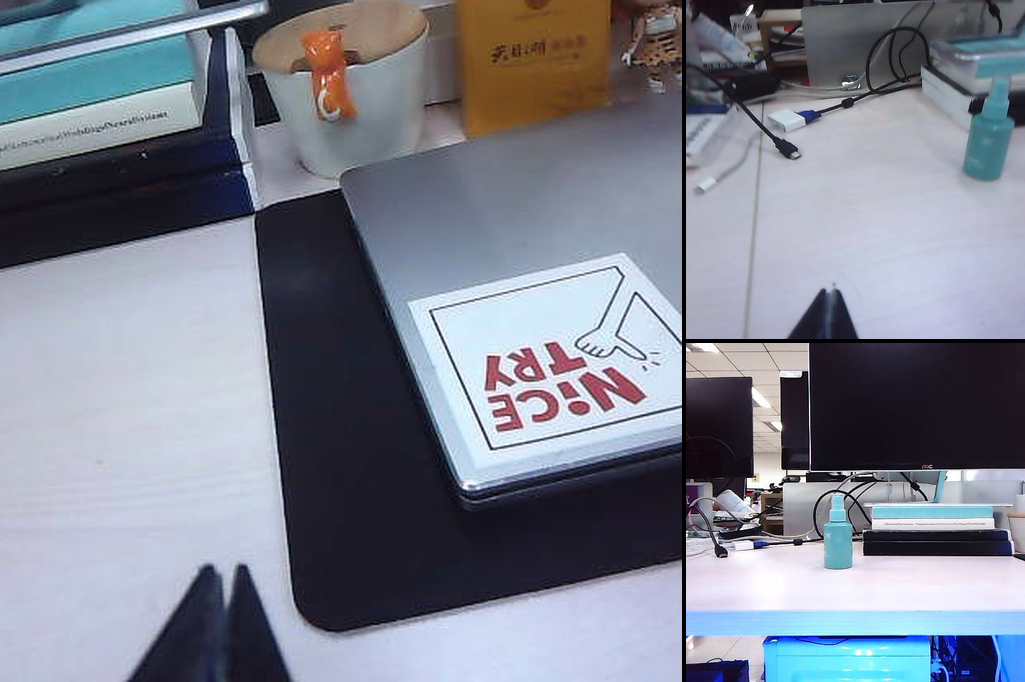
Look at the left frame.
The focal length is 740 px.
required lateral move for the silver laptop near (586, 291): right
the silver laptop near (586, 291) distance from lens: 11.4 inches
